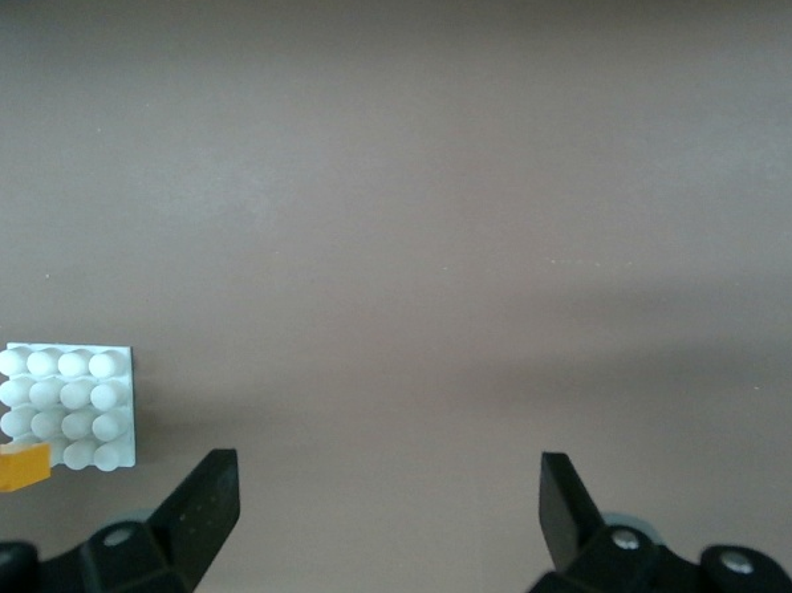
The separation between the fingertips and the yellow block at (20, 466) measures 14.8in.
